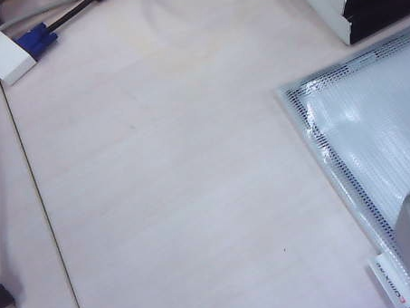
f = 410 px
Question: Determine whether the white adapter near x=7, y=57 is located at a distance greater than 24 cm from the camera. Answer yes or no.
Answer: Yes.

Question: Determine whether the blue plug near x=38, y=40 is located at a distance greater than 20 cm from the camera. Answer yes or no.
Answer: Yes.

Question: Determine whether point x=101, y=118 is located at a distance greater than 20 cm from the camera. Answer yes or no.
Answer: Yes.

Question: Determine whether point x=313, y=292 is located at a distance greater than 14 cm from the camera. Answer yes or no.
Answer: Yes.

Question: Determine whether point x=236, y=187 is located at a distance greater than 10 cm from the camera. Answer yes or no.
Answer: Yes.

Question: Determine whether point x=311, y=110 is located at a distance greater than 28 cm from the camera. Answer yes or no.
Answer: Yes.

